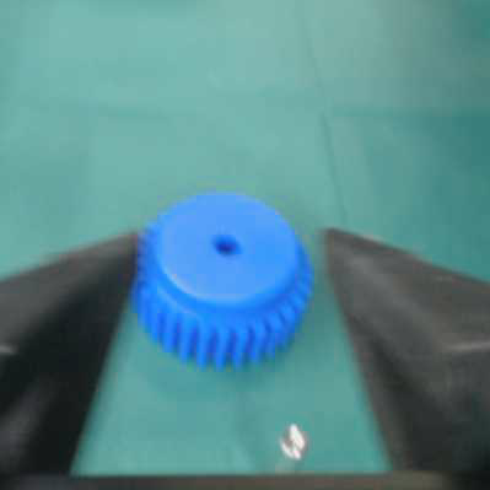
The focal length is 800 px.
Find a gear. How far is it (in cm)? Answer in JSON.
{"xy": [222, 295], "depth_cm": 36.4}
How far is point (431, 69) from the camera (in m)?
0.59
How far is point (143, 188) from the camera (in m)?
0.47
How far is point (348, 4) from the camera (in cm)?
64.3
